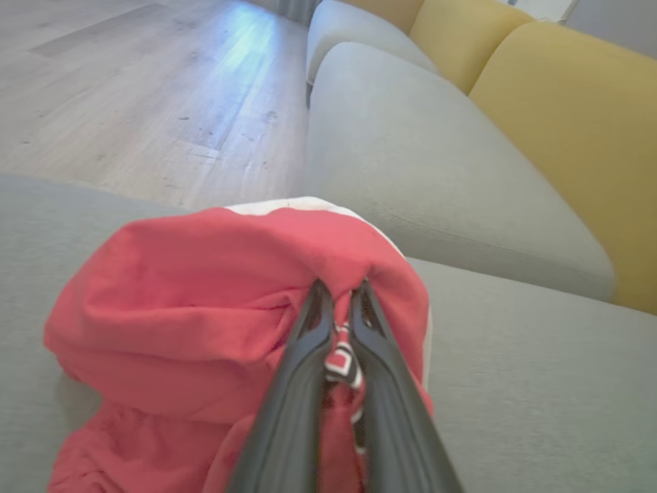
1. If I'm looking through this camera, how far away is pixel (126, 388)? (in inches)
4.9 in
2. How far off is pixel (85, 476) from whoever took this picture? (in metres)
0.129 m
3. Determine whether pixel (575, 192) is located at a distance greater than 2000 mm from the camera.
No
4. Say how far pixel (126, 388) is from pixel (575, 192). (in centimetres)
97.1 cm
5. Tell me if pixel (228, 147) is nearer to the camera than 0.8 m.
No
